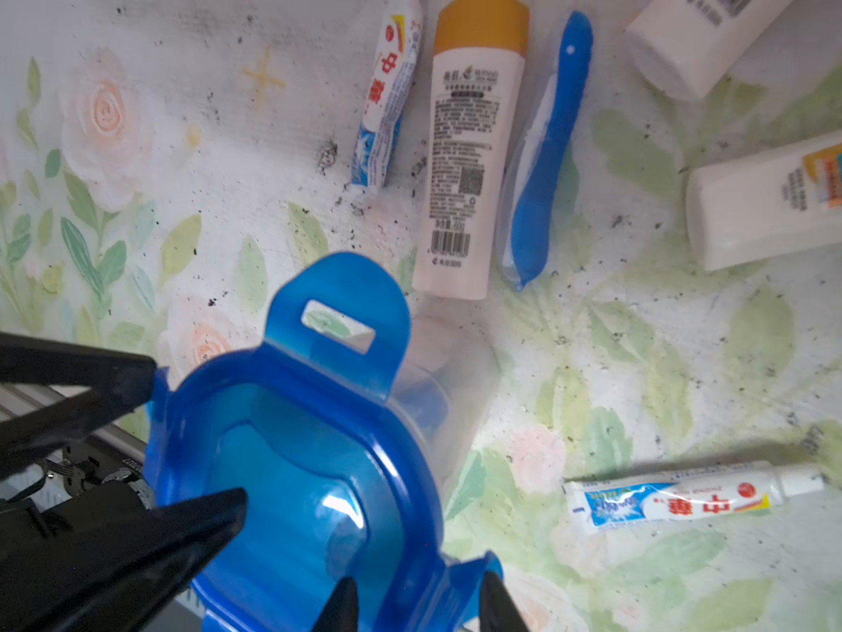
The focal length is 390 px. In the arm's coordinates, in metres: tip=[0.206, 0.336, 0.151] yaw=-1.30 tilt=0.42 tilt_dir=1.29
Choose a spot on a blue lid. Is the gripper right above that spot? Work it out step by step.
Blue lid: at (280, 421)
Going straight down, the gripper lands at: (417, 589)
Error right in the image ~ -0.033 m
Error up in the image ~ 0.038 m
Image right, in the arm's axes = (cos(yaw), sin(yaw)) = (cos(-1.30), sin(-1.30)) = (0.267, -0.964)
Image up, in the arm's axes = (-sin(yaw), cos(yaw)) = (0.964, 0.267)
Move = error right * image right + error up * image up = -0.033 * (0.267, -0.964) + 0.038 * (0.964, 0.267) = (0.028, 0.042) m
New position = tip + move = (0.206, 0.336) + (0.028, 0.042) = (0.234, 0.378) m
Length of the move = sqrt(0.028**2 + 0.042**2) = 0.050 m
Lined up (within 0.02 m)? 0.050 >= 0.02, so no
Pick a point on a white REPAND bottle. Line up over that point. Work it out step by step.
White REPAND bottle: at (688, 39)
Going straight down, the gripper lands at: (417, 589)
Error right in the image ~ 0.059 m
Error up in the image ~ 0.146 m
Image right, in the arm's axes = (cos(yaw), sin(yaw)) = (cos(-1.30), sin(-1.30)) = (0.267, -0.964)
Image up, in the arm's axes = (-sin(yaw), cos(yaw)) = (0.964, 0.267)
Move = error right * image right + error up * image up = 0.059 * (0.267, -0.964) + 0.146 * (0.964, 0.267) = (0.156, -0.018) m
New position = tip + move = (0.206, 0.336) + (0.156, -0.018) = (0.362, 0.318) m
Length of the move = sqrt(0.156**2 + (-0.018)**2) = 0.157 m
Lined up to begin with (within 0.02 m)? 0.157 >= 0.02, so no
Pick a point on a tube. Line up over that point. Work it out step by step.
Tube: at (481, 27)
Going straight down, the gripper lands at: (417, 589)
Error right in the image ~ -0.017 m (measured parallel to the ground, though from here the point appears right of the landing spot)
Error up in the image ~ 0.163 m
Image right, in the arm's axes = (cos(yaw), sin(yaw)) = (cos(-1.30), sin(-1.30)) = (0.267, -0.964)
Image up, in the arm's axes = (-sin(yaw), cos(yaw)) = (0.964, 0.267)
Move = error right * image right + error up * image up = -0.017 * (0.267, -0.964) + 0.163 * (0.964, 0.267) = (0.153, 0.060) m
New position = tip + move = (0.206, 0.336) + (0.153, 0.060) = (0.359, 0.396) m
Length of the move = sqrt(0.153**2 + 0.060**2) = 0.164 m
Lined up to begin with (within 0.02 m)? 0.164 >= 0.02, so no
